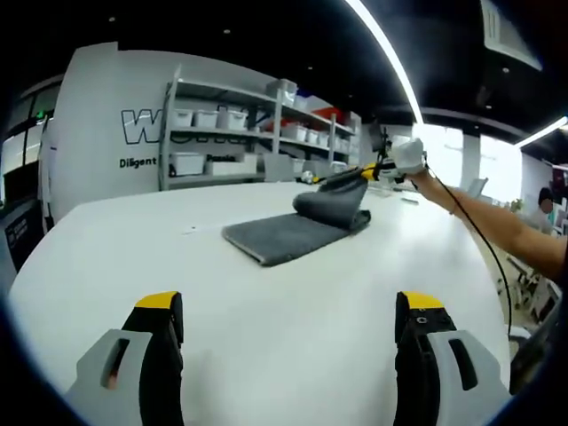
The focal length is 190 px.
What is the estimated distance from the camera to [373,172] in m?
0.443

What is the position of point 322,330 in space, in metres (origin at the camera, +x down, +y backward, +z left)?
(0.113, -0.153, -0.033)

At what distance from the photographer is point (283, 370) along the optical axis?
0.109m

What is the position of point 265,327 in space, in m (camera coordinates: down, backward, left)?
(0.109, -0.156, 0.021)

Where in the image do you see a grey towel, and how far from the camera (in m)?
(287,232), 0.373 m

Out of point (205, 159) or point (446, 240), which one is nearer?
point (446, 240)

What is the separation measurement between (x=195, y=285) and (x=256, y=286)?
7.9cm

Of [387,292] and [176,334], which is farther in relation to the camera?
[387,292]

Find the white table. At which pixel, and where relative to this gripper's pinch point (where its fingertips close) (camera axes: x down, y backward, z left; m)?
[177, 256], offset (0.021, -0.136, 0.175)

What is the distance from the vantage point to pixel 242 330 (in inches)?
5.83

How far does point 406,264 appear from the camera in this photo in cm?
27.9

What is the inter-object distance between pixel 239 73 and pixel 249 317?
11.137 feet

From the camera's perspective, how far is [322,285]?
0.229m

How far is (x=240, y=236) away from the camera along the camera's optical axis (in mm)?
342

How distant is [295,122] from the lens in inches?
139.84

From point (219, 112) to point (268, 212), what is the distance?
211.0 centimetres

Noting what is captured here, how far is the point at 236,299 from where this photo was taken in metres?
0.190

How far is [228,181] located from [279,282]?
9.073 ft

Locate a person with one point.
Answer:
[543, 209]
